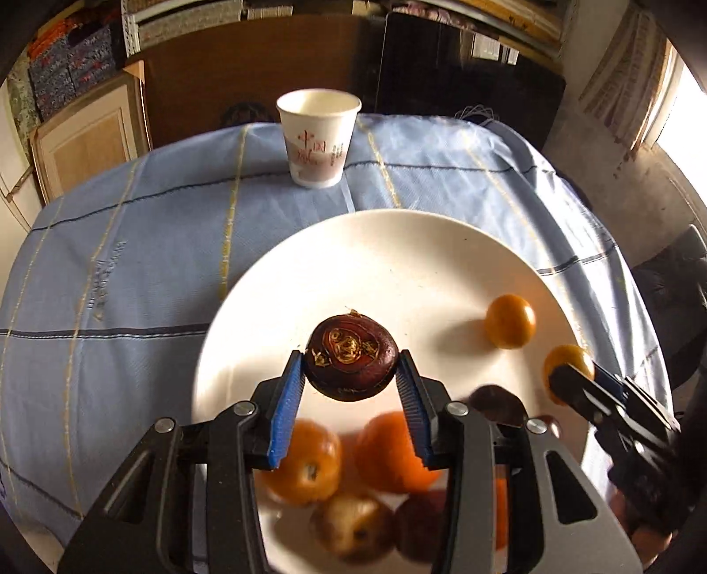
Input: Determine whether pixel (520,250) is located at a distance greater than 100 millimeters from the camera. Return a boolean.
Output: True
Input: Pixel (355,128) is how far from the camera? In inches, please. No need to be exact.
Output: Approx. 12 inches
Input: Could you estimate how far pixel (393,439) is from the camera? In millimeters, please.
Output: Approx. 105 millimeters
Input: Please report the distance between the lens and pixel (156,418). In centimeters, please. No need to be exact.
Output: Approx. 13 centimeters
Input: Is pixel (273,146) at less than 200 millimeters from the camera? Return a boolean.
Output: False
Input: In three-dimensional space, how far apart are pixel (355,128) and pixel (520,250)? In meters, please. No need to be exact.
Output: Approx. 0.25 meters
